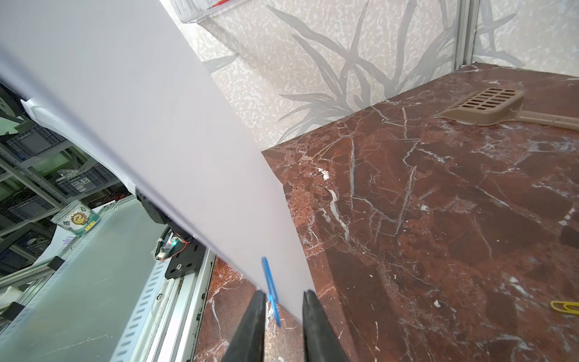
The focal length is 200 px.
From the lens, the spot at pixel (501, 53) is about 0.488 m away.
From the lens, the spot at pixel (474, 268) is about 0.216 m away.
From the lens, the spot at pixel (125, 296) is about 0.381 m away.
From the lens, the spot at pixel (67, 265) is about 0.559 m away.
